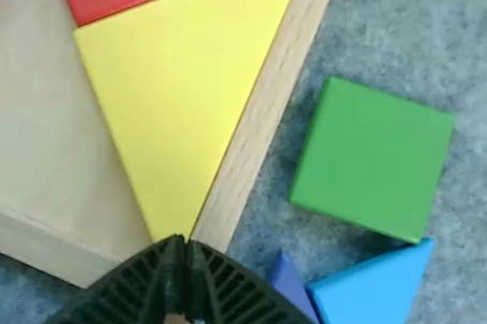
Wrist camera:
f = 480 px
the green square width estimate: 35 mm
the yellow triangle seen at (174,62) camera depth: 128 mm
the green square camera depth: 126 mm
